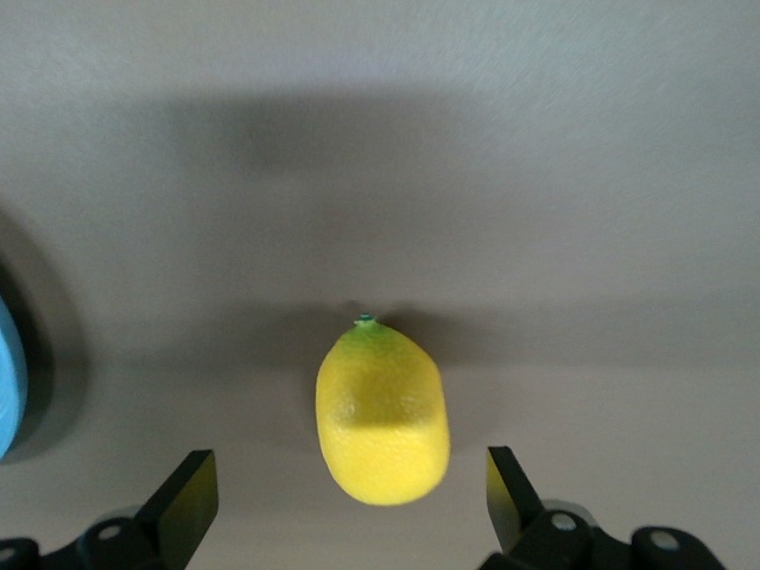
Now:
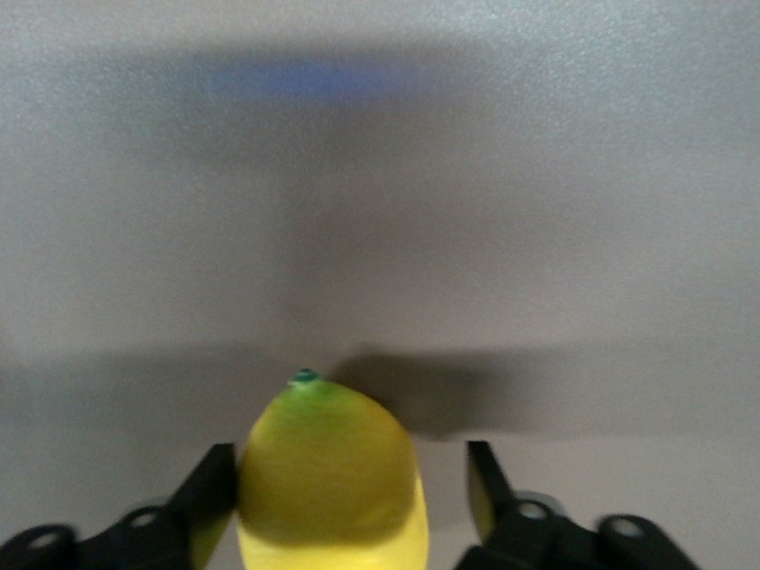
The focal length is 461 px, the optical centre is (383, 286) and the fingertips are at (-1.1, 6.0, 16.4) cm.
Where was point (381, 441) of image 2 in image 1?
[419, 361]
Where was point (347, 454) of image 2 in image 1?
[396, 366]
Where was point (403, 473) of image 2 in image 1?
[433, 385]
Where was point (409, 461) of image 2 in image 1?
[437, 379]
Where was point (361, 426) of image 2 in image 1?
[405, 351]
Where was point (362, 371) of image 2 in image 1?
[398, 320]
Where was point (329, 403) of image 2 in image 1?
[382, 335]
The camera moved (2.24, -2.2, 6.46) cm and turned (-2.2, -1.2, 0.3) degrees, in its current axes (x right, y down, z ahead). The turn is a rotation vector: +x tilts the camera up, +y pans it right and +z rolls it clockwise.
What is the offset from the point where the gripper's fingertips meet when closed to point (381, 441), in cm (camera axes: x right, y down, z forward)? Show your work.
Same point in image 1: (419, 361)
Lens distortion: small
Corrected for the turn = (419, 361) rotated by (2.2, 1.2, -0.3) degrees = (429, 343)
Disparity in y = 343 - 441 = -98 px
Pixels from centre = 343 - 286 = 57 px
Depth = (focal length · move down - pixels from centre · move ahead) / disparity = (461 · (-2.2) - 57 · 6.46) / (-98) = (-1014.2 - 368.22) / (-98) = -1382.42 / (-98) = 14.1 cm
Right of the camera = (x - centre x) · depth / focal length = (381 - 383) · 14.1 / 461 = -0.1 cm
Down from the camera = (y - centre y) · depth / focal length = (441 - 286) · 14.1 / 461 = 4.7 cm
Offset = (right, down, depth) - fingertips = (-0.1, 4.7, 14.1) - (-1.1, 6.0, 16.4) = (1.0, -1.3, -2.3) cm
If I closed now, would that point be between the fingertips? maybe
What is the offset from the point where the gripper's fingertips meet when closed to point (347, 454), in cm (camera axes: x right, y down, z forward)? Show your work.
Same point in image 1: (396, 366)
Lens distortion: small
Corrected for the turn = (396, 366) rotated by (2.2, 1.2, -0.3) degrees = (406, 348)
Disparity in y = 348 - 454 = -106 px
Pixels from centre = 348 - 286 = 62 px
Depth = (focal length · move down - pixels from centre · move ahead) / disparity = (461 · (-2.2) - 62 · 6.46) / (-106) = (-1014.2 - 400.52) / (-106) = -1414.72 / (-106) = 13.3 cm
Right of the camera = (x - centre x) · depth / focal length = (347 - 383) · 13.3 / 461 = -1.0 cm
Down from the camera = (y - centre y) · depth / focal length = (454 - 286) · 13.3 / 461 = 4.8 cm
Offset = (right, down, depth) - fingertips = (-1.0, 4.8, 13.3) - (-1.1, 6.0, 16.4) = (0.1, -1.2, -3.1) cm
If I closed now, would that point be between the fingertips? maybe
